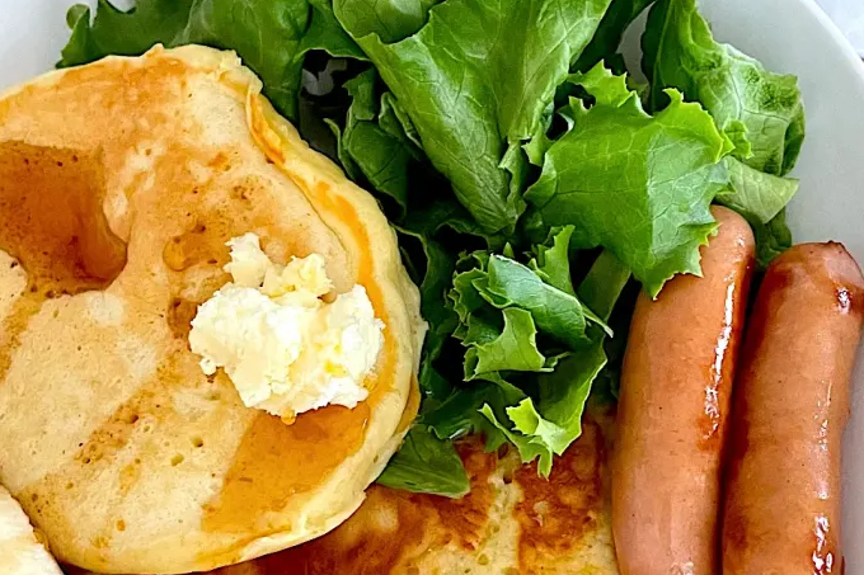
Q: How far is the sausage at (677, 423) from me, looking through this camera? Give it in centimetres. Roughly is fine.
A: That's 41 centimetres.
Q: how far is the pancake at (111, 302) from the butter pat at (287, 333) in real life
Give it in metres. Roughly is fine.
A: That's roughly 0.05 metres.
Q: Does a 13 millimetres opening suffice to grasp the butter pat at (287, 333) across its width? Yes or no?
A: no
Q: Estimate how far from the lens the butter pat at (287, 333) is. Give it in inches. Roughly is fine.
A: The depth is 16 inches.
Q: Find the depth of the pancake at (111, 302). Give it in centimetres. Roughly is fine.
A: 43 centimetres.
